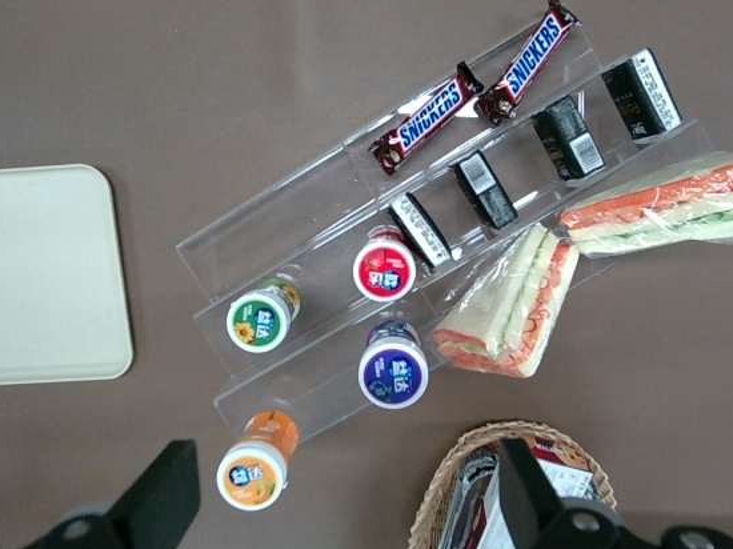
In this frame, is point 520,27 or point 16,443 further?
point 16,443

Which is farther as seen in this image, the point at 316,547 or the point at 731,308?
the point at 316,547

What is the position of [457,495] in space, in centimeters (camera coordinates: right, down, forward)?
(10.5, 25.3, 58.7)

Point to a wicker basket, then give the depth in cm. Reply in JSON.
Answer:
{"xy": [440, 513], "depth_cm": 63.4}

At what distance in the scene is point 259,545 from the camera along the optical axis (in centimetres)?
68.8

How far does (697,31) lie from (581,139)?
0.845 ft

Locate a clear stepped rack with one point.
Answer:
(447, 253)

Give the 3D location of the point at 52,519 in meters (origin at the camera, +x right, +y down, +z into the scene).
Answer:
(-0.419, 0.327, 0.701)

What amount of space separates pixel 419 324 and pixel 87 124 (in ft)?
1.52

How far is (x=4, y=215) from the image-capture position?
638mm

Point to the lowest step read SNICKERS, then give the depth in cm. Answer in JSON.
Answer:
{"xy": [423, 116], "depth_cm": 54.6}

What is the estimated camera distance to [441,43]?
0.58m

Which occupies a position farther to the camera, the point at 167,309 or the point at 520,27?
the point at 167,309

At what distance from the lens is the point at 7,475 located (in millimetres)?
694

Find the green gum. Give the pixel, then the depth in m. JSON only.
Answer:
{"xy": [261, 316], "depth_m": 0.464}

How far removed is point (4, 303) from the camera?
2.151ft

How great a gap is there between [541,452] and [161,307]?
48.2 cm

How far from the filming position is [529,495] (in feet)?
0.35

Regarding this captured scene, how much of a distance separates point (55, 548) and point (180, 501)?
3.8cm

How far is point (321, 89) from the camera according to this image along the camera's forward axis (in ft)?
1.95

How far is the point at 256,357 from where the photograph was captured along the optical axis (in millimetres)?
649
